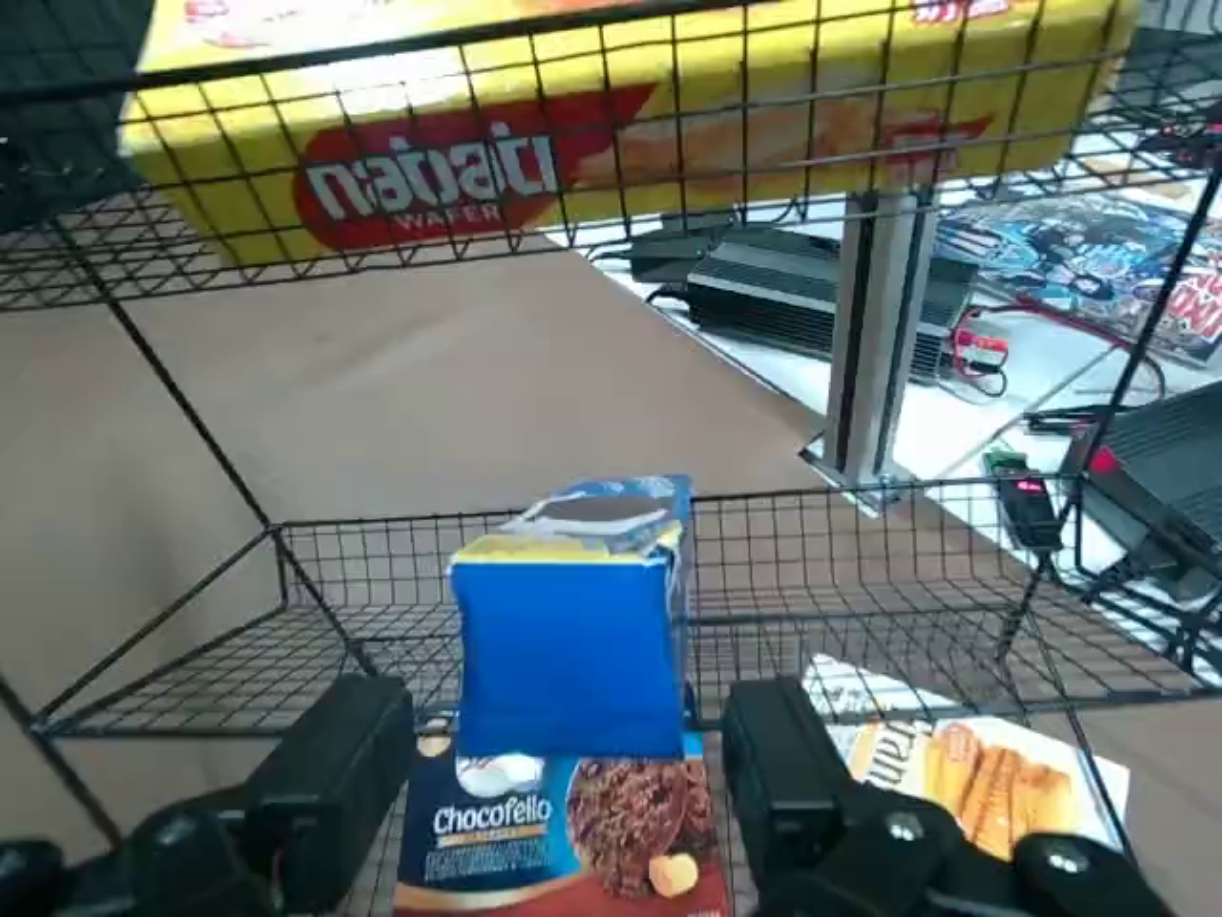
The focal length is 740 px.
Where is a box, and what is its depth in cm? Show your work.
Pixel: (499, 138)
Opposite edges: (160, 188), (1118, 56)
Size in pixels = √((1118 − 160)² + (188 − 56)²) = 967 px
Actual size ≈ 18.9 cm
Distance = focal length × actual size / size in pixels = 740 × 18.9 / 967 = 14.5 cm
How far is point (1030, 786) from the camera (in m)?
0.353
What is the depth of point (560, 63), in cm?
13.7
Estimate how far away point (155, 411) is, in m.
0.756
